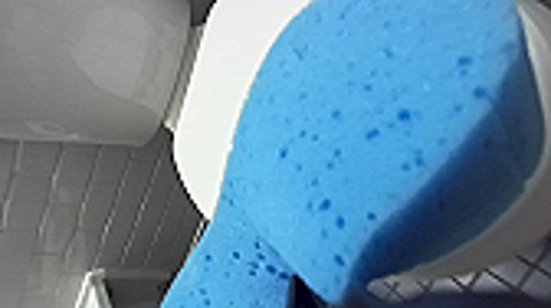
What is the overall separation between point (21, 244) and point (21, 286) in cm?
14.6

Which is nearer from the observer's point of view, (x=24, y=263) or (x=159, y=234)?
(x=24, y=263)

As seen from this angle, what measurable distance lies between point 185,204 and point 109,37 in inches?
25.83

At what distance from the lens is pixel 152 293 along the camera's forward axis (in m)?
1.03

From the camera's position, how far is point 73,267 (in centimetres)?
84.3

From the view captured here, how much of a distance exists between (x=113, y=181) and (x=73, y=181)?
9.4cm

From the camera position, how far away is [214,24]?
0.48 m

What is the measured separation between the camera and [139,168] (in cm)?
83.1

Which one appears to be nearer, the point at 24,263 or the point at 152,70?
the point at 152,70

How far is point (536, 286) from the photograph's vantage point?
463 mm

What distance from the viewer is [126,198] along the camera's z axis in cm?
84.7

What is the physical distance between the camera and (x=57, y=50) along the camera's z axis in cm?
41.2

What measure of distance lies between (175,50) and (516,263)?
0.69 metres

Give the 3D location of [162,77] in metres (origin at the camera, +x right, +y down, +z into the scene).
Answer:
(-0.189, -0.143, 0.514)

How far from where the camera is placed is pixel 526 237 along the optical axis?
0.20 meters

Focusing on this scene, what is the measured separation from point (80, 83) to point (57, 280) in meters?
0.70

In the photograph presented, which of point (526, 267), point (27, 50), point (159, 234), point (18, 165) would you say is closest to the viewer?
point (27, 50)

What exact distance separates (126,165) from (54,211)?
8.15 inches

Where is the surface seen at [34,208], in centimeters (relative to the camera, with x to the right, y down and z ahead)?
(-58.0, 12.8, 70.7)

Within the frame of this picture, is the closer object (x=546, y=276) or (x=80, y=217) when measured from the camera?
(x=546, y=276)

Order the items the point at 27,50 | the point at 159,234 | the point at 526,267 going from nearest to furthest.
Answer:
the point at 27,50
the point at 526,267
the point at 159,234

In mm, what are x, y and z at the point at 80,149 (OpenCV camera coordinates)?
(-468, -19, 712)

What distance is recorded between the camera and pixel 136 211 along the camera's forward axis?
888 mm
